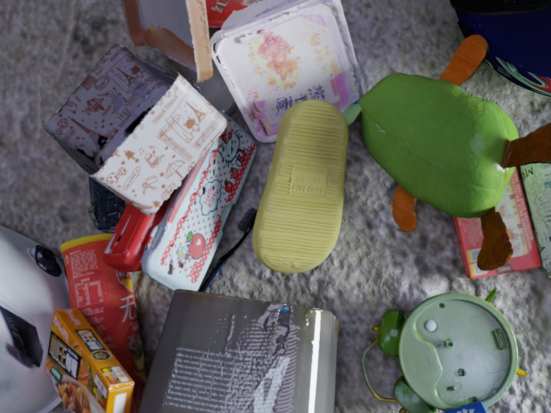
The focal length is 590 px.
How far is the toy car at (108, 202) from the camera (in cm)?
70.0
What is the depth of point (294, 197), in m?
0.61
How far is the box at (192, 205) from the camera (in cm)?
65.4
